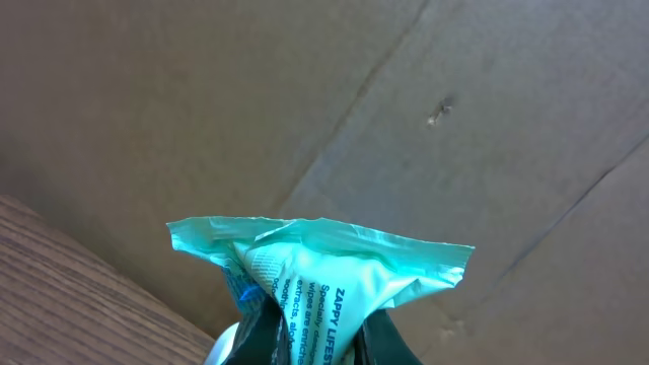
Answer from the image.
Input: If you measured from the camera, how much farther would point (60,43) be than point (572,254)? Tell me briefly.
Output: Looks like 3.3 centimeters.
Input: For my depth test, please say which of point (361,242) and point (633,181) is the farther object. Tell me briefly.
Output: point (633,181)
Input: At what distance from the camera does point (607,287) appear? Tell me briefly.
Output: It's about 20.0 centimeters away.
